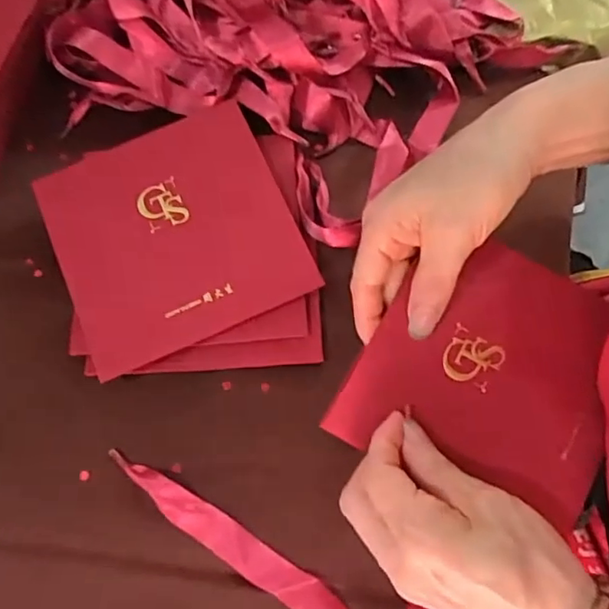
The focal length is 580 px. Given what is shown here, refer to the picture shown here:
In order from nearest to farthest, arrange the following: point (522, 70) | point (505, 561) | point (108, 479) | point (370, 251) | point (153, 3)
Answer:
1. point (505, 561)
2. point (370, 251)
3. point (108, 479)
4. point (153, 3)
5. point (522, 70)

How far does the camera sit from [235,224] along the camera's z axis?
1.136 ft

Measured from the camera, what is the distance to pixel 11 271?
37.5cm

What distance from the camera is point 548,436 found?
304 millimetres

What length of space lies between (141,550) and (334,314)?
0.570 feet

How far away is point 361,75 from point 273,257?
155 millimetres

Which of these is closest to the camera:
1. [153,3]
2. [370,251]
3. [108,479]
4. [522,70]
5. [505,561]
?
[505,561]

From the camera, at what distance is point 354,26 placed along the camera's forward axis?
1.314ft

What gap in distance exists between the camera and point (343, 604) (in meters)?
0.29

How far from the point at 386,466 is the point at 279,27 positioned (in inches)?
10.80

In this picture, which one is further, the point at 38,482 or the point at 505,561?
the point at 38,482

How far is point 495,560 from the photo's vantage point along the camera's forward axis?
0.23 m

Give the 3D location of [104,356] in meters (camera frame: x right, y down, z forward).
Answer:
(-0.114, 0.030, 0.328)

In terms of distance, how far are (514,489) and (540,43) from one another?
312 mm

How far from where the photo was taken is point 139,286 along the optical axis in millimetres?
340

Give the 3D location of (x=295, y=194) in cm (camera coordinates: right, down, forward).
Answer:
(-0.5, -6.8, 35.5)

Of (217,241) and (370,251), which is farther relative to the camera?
(217,241)

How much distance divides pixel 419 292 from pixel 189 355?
0.14m

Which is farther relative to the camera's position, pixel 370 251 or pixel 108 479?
pixel 108 479

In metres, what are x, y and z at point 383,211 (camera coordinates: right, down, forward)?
(0.039, -0.046, 0.284)

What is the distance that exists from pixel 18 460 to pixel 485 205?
0.951 feet

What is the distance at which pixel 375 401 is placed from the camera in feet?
0.99

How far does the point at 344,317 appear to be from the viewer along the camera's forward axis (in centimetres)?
36.2
